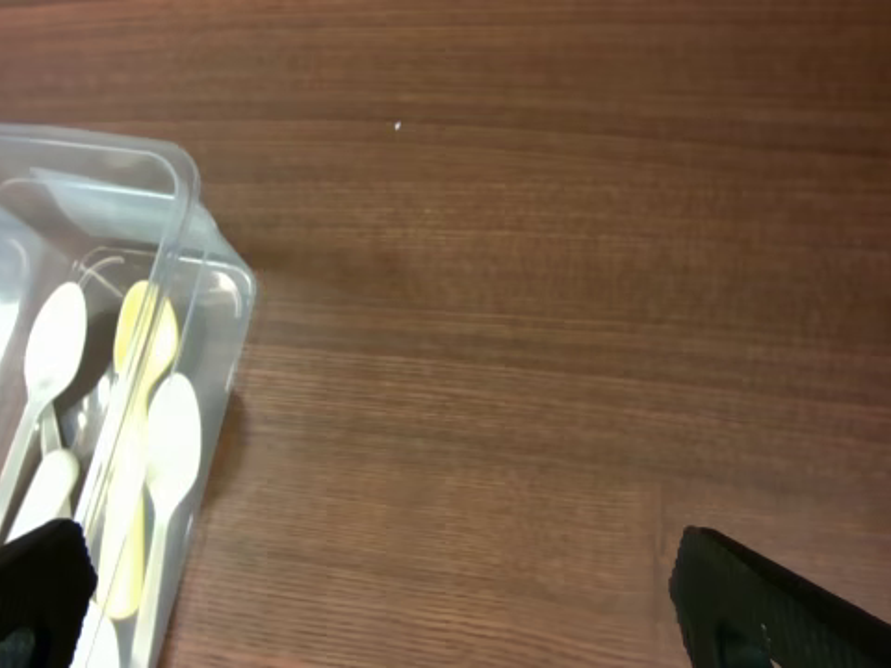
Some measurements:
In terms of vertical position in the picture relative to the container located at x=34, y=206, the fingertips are further down.
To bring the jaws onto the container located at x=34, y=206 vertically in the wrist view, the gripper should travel 4 mm up.
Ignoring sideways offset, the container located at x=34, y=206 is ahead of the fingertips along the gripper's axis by 222 mm.
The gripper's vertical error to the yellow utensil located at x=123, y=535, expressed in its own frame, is 128 mm down.
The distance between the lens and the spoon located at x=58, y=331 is 305 mm.
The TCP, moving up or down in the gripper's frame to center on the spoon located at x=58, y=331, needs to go 55 mm down.
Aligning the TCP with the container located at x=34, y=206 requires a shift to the left.
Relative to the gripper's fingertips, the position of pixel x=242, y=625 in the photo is lower.
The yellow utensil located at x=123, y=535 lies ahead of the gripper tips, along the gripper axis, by 139 mm.
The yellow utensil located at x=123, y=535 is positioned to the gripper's left.
